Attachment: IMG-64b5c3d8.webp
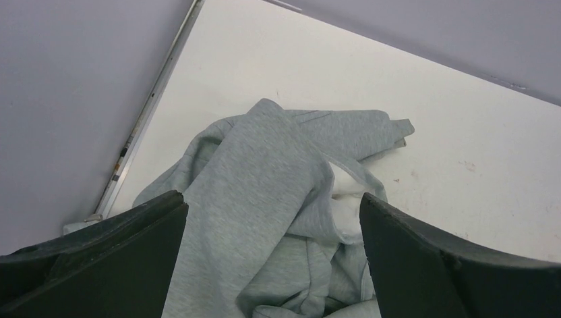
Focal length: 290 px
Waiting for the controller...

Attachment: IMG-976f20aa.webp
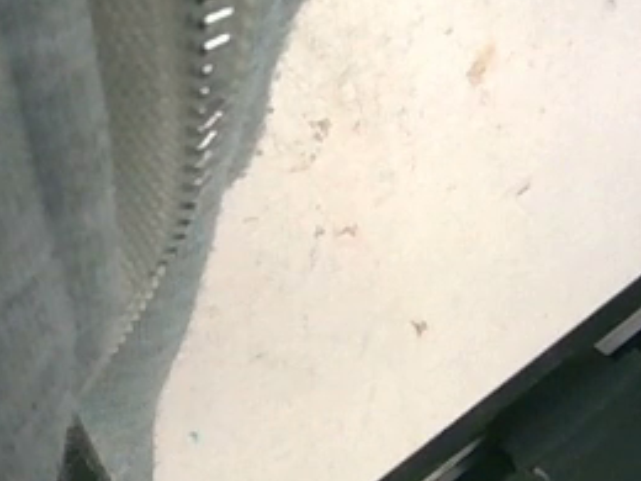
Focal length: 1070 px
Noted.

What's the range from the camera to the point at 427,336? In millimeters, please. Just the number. 309
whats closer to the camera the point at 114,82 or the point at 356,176 point at 114,82
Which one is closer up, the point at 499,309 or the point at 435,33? point at 435,33
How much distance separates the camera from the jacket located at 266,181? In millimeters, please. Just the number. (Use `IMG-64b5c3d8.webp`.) 376
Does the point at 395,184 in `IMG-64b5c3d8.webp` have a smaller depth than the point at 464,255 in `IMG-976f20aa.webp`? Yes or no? no
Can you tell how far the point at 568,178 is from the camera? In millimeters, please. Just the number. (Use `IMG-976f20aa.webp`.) 337
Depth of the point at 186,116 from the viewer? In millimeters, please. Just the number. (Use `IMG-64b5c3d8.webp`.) 514
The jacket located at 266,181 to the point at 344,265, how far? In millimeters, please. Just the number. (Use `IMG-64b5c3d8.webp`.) 159
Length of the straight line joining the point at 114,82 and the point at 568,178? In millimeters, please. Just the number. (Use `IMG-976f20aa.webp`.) 258
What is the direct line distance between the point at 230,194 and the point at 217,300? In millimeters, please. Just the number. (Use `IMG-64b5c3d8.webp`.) 125
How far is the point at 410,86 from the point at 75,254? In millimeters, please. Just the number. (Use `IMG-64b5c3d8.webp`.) 636
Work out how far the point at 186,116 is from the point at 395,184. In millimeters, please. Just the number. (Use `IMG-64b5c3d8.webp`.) 395
